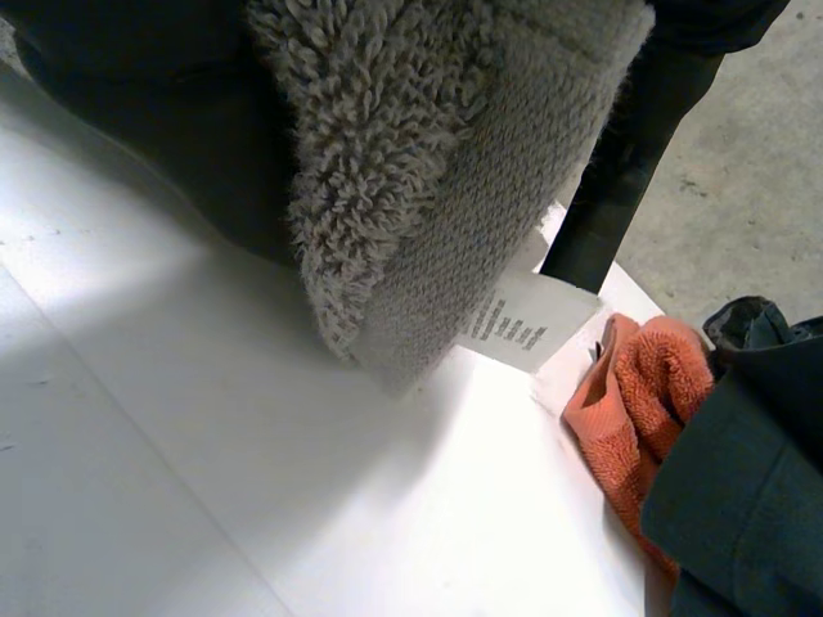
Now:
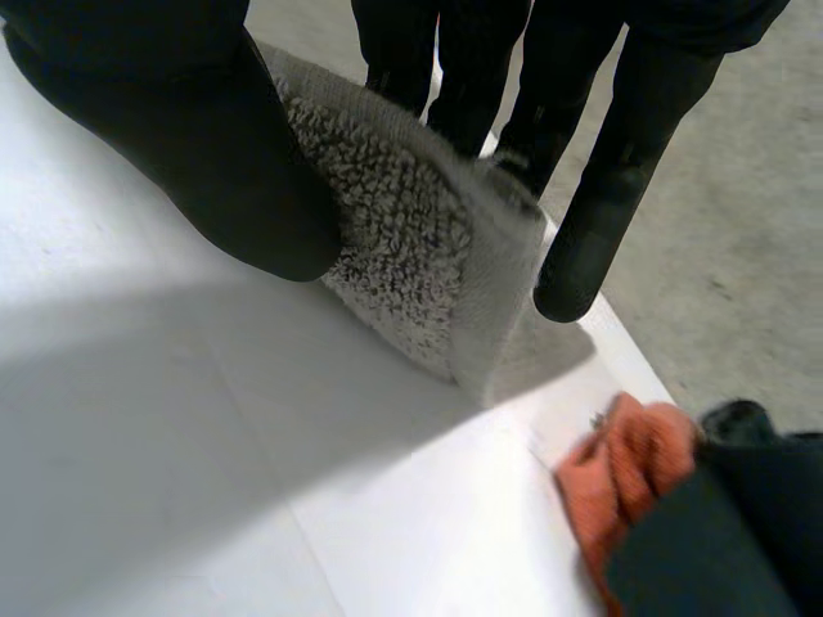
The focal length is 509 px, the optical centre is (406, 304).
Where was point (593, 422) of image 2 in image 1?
[593, 353]
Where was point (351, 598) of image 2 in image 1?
out of view
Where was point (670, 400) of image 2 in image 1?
[662, 313]
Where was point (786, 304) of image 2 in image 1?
[763, 190]
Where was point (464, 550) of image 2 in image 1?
[480, 538]
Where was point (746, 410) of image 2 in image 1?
[750, 308]
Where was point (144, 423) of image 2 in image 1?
out of view
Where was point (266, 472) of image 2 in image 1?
[202, 512]
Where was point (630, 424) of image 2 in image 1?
[635, 347]
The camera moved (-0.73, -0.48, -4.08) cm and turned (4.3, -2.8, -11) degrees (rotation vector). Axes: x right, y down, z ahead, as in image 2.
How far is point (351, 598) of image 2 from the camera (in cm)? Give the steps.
Match in image 1: out of view, so can't triangulate
Depth ~ 15.2 cm
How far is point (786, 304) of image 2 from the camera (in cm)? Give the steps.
Match in image 1: (763, 190)
Lens distortion: small
Without the rotation = (763, 190) rotated by (-4.3, 2.8, 11) degrees = (810, 300)
Shift in x = 810 - 786 = 24 px
Pixels from centre = 810 - 406 = 404 px
Depth = (focal length * move right - pixels from centre * move ahead) / shift = (509 * (-0.73) - 404 * (-4.08)) / 24 = (-371.57 - (-1648.32)) / 24 = 1276.75 / 24 = 53.2 cm
